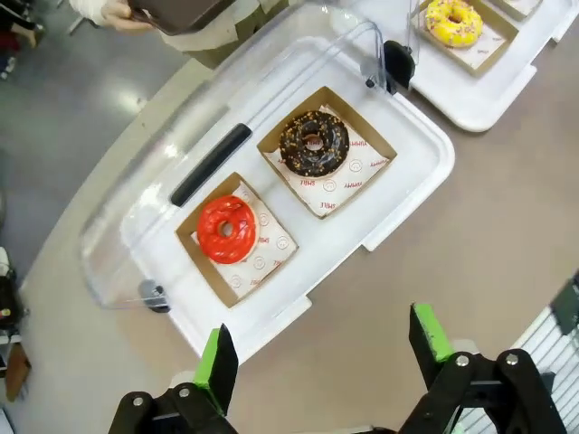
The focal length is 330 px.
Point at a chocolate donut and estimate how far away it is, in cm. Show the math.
Position in the image: (312, 127)
Opposite edges: (280, 144), (348, 144)
Size in the image = 348 - 280 = 68 px
True size ≈ 9.1 cm
Distance from the camera = focal length · true size / size in the image = 330 · 9.1 / 68 = 44.2 cm
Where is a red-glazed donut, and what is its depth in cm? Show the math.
Position in the image: (226, 249)
Opposite edges: (227, 196), (227, 263)
Size in the image = 263 - 196 = 67 px
True size ≈ 9.0 cm
Distance from the camera = focal length · true size / size in the image = 330 · 9.0 / 67 = 44.3 cm
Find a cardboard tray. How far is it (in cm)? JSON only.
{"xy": [322, 97], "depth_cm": 42.7}
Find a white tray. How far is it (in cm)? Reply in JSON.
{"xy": [422, 165], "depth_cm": 40.0}
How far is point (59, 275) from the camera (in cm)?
162.0
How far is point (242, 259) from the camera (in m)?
0.456
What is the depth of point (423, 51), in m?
0.417
